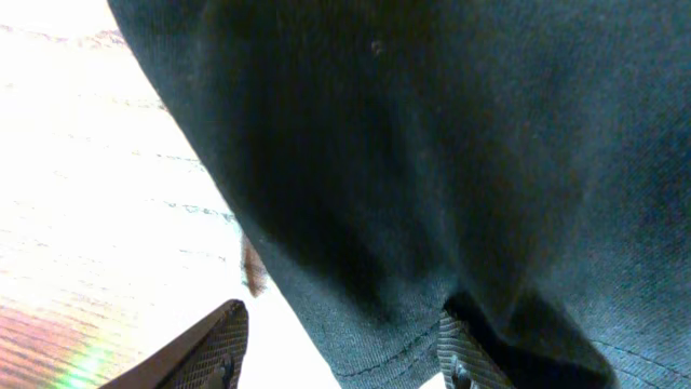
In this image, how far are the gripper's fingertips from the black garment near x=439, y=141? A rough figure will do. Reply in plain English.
The black garment near x=439, y=141 sits 5 centimeters from the gripper's fingertips.

